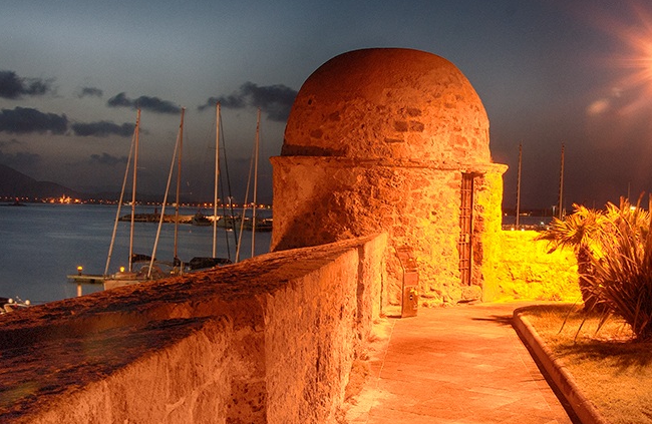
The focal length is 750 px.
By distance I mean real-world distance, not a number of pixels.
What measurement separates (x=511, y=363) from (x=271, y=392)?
5.94 metres

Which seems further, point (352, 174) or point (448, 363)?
point (352, 174)

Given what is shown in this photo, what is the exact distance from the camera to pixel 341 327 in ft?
20.4

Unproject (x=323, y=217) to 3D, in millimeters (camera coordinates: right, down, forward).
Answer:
(-28, 99, 13831)

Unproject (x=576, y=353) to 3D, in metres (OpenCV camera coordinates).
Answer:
(2.80, 1.58, 8.06)

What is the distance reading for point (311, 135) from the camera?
14.3 m

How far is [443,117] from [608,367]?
764cm

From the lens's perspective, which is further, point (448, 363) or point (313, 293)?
point (448, 363)

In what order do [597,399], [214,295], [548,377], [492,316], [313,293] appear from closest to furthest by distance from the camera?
1. [214,295]
2. [313,293]
3. [597,399]
4. [548,377]
5. [492,316]

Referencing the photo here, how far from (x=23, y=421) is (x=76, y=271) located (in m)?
81.0

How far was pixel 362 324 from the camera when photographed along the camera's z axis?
8754 millimetres

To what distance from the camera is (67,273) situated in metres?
77.1

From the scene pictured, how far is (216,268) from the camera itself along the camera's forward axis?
5064mm

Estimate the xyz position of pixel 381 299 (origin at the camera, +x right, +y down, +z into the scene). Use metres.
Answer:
(0.96, 1.50, 12.73)

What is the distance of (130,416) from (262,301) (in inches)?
45.0

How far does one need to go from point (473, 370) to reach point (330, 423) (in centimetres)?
306

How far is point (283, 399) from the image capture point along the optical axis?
3354mm

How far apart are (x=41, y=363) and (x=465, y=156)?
12924 mm

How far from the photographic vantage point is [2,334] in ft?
8.29

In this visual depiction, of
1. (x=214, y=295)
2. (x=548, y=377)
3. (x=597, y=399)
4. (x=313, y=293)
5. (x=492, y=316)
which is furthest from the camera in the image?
(x=492, y=316)

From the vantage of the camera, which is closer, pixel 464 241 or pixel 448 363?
pixel 448 363

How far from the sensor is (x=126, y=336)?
2.27 metres

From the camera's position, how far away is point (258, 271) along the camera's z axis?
4.45m
